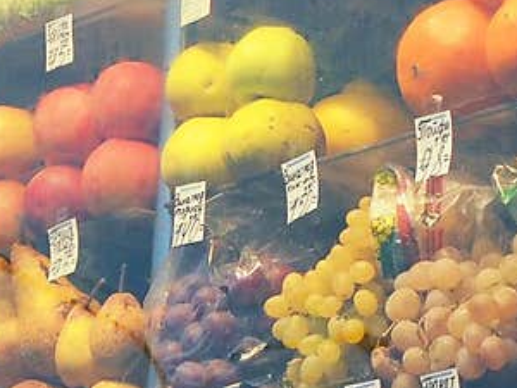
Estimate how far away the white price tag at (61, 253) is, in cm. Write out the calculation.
Edges: (63, 220), (65, 279)
Real size: about 7.7 cm
Size in pixels = sqrt((65 - 63)^2 + (279 - 220)^2) = 59 px
Focal length: about 2510 px
Distance = focal length * real size / size in pixels = 2510 * 7.7 / 59 = 327.6 cm
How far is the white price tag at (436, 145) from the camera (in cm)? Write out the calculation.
Edges: (434, 112), (436, 179)
Real size: about 7.6 cm
Size in pixels = sqrt((436 - 434)^2 + (179 - 112)^2) = 67 px
Distance = focal length * real size / size in pixels = 2510 * 7.6 / 67 = 284.7 cm
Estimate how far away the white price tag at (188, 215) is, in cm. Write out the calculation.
Edges: (190, 183), (188, 246)
Real size: about 7.9 cm
Size in pixels = sqrt((190 - 188)^2 + (246 - 183)^2) = 63 px
Distance = focal length * real size / size in pixels = 2510 * 7.9 / 63 = 314.7 cm
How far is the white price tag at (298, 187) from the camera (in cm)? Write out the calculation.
Edges: (298, 157), (305, 217)
Real size: about 7.2 cm
Size in pixels = sqrt((305 - 298)^2 + (217 - 157)^2) = 60 px
Distance = focal length * real size / size in pixels = 2510 * 7.2 / 60 = 301.2 cm
